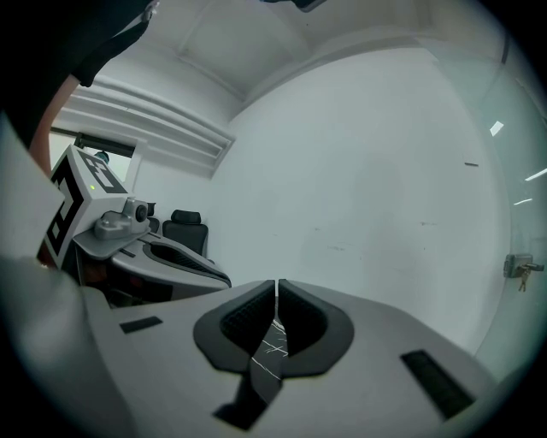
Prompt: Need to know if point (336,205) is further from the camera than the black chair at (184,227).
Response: no

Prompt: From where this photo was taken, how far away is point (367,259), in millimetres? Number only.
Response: 463

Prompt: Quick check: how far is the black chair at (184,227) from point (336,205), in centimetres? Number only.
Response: 146.4

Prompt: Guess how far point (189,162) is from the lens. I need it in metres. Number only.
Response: 1.329

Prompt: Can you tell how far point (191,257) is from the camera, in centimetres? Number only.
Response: 12.6

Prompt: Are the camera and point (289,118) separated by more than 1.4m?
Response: no

